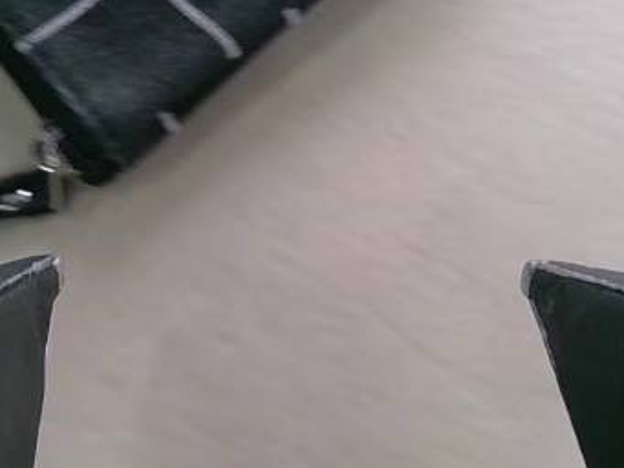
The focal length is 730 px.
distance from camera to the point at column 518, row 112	14.2 centimeters.
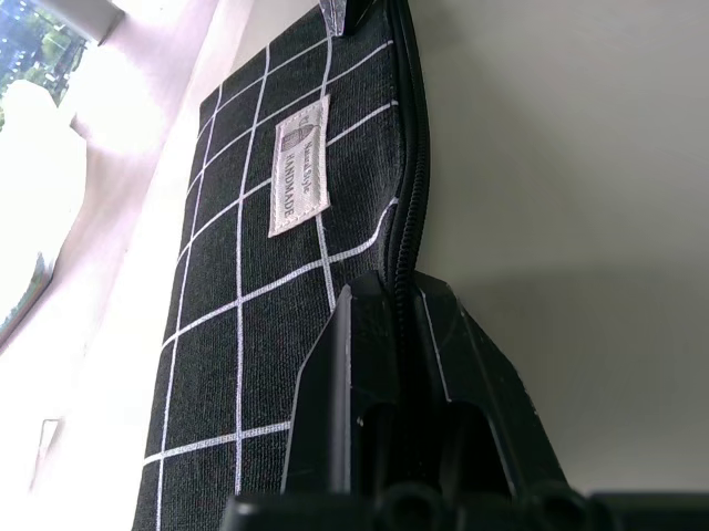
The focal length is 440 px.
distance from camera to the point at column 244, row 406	11.1 centimeters.
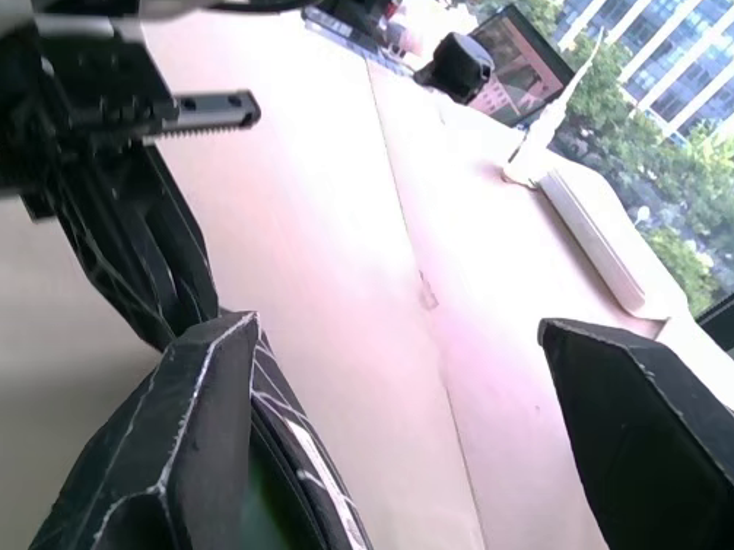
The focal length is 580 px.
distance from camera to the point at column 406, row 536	24.7 centimeters.
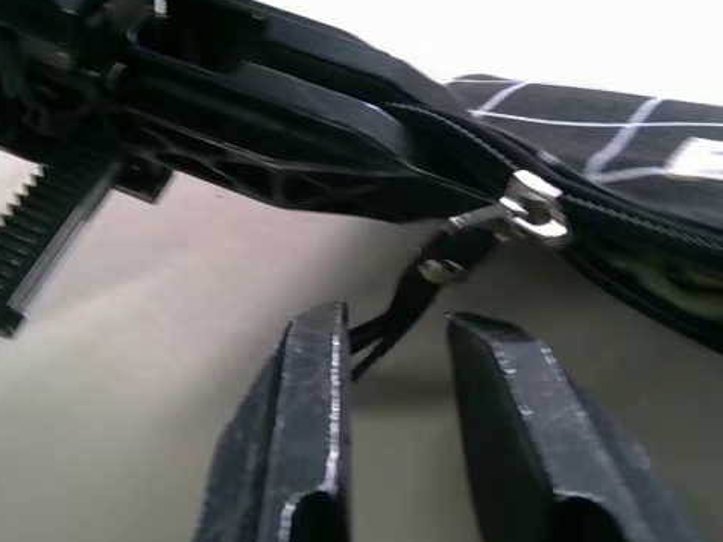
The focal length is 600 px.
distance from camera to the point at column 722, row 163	10.9 centimeters.
